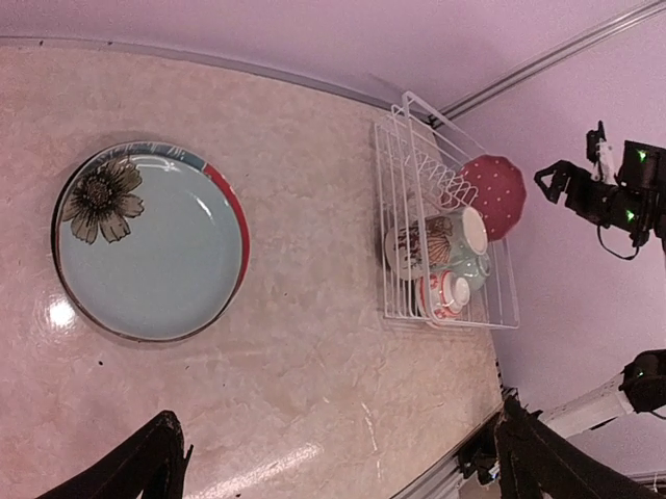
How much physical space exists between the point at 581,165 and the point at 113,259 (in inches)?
33.80

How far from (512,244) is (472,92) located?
394 millimetres

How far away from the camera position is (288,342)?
1.481ft

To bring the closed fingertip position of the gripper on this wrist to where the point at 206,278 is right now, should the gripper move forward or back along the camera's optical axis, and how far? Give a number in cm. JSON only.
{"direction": "forward", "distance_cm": 27.4}

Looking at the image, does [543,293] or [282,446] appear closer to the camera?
[282,446]

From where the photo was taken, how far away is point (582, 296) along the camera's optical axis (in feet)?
2.24

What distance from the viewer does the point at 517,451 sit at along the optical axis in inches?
3.08

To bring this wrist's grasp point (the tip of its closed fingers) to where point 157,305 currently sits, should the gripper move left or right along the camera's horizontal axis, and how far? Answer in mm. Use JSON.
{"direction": "left", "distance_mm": 172}

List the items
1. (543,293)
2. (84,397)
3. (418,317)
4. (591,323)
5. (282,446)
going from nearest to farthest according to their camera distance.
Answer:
(84,397), (282,446), (418,317), (591,323), (543,293)

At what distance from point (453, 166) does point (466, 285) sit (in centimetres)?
39.5

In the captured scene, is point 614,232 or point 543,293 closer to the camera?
point 614,232

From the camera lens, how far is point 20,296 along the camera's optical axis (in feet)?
0.86

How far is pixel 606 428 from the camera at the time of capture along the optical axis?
0.63 meters

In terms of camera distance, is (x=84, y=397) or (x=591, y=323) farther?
(x=591, y=323)

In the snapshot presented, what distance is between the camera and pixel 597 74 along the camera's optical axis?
1.990 feet

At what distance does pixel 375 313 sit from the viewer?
56.4cm

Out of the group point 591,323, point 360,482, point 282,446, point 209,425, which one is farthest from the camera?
point 591,323

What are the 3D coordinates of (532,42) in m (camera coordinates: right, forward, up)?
(0.429, 0.628, 0.451)

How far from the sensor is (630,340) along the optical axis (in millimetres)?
594

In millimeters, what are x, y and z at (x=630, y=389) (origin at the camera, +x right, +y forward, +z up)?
(465, 417, -219)

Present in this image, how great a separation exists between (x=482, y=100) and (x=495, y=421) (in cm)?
76.8

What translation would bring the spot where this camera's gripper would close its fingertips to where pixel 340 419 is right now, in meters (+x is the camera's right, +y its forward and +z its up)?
(0.008, 0.372, -0.180)

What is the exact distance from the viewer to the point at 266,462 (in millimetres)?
382

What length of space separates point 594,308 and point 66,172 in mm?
951

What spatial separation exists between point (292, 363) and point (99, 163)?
12.75 inches

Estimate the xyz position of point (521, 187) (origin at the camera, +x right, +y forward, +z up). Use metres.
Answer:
(0.363, 0.642, 0.121)

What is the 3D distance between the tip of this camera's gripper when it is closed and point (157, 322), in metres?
0.28
